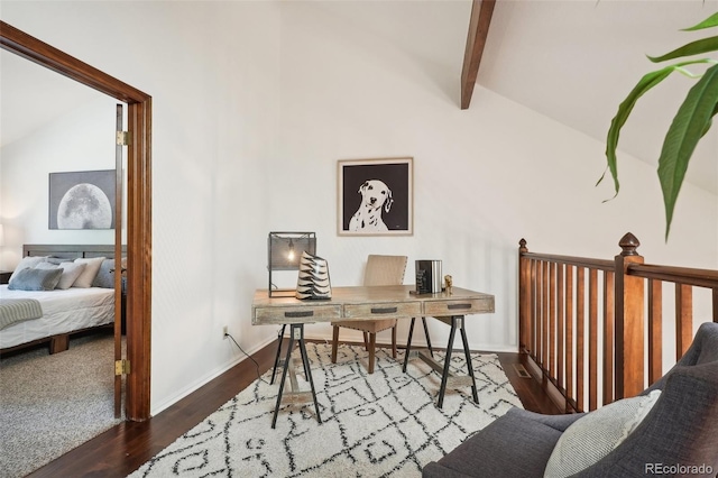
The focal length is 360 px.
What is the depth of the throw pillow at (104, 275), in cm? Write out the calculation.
Opposite edges: (105, 258), (105, 288)
Real size: about 35.4 cm
Size in pixels = 288 - 258 = 30 px
Depth = focal length * real size / size in pixels = 360 * 35.4 / 30 = 424.8 cm
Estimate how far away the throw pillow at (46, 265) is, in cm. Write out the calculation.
Opposite edges: (34, 265), (59, 267)
Real size: about 28.7 cm
Size in pixels = sqrt((59 - 34)^2 + (267 - 265)^2) = 25 px
Depth = focal length * real size / size in pixels = 360 * 28.7 / 25 = 413.3 cm
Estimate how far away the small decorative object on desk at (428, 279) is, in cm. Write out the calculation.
Opposite edges: (428, 259), (428, 294)
Real size: about 23.1 cm
Size in pixels = 294 - 259 = 35 px
Depth = focal length * real size / size in pixels = 360 * 23.1 / 35 = 237.6 cm
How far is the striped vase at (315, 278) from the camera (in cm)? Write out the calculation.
Opposite edges: (304, 251), (304, 300)
Real size: about 28.6 cm
Size in pixels = 300 - 251 = 49 px
Depth = focal length * real size / size in pixels = 360 * 28.6 / 49 = 210.1 cm
